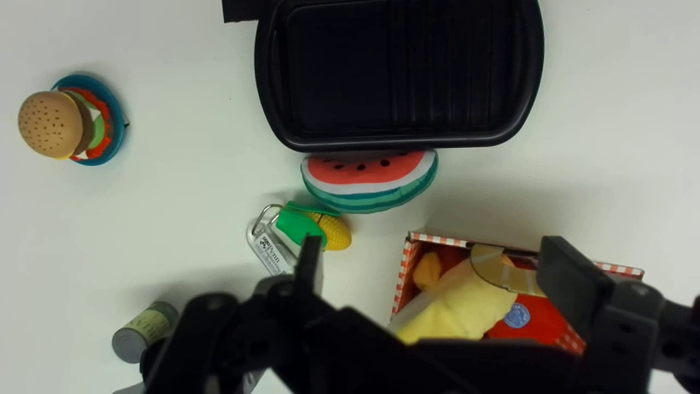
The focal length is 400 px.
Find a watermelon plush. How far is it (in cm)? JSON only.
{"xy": [368, 186], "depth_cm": 36.3}
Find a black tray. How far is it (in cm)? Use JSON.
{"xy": [390, 74], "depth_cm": 38.9}
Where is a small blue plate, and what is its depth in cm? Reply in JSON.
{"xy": [79, 81], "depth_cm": 43.5}
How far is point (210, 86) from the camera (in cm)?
42.4
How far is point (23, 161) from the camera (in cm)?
48.1
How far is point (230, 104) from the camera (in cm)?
42.4
